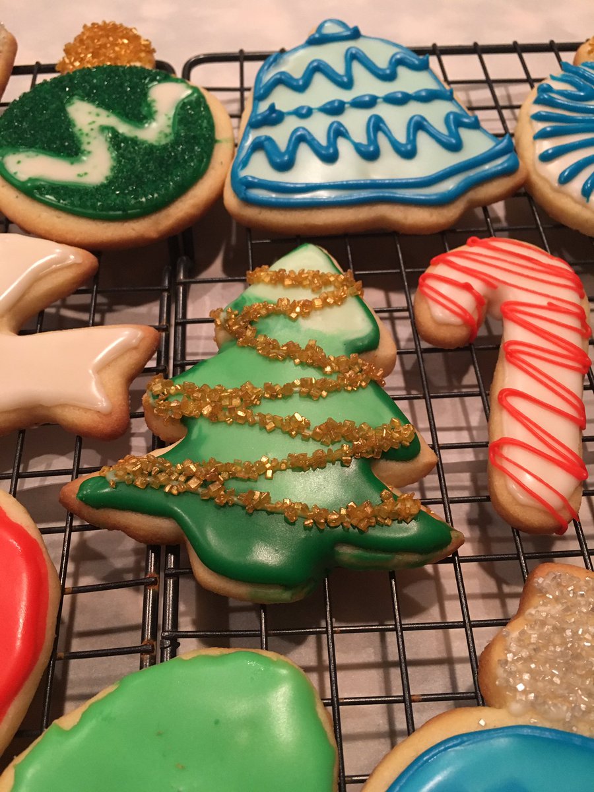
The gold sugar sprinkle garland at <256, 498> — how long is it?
7.0 centimetres
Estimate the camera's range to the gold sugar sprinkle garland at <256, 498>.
20.8 centimetres
